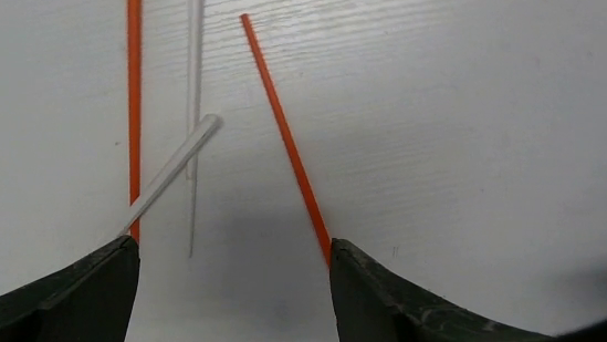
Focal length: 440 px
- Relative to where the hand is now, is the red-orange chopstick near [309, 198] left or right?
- With the gripper as reference, the red-orange chopstick near [309, 198] sits to the right.
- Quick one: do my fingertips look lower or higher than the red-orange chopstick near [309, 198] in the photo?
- The fingertips are lower in the photo.
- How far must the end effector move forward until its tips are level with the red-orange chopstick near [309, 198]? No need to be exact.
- Measured along the approach axis, the fingertips are short of the red-orange chopstick near [309, 198] by 75 mm.
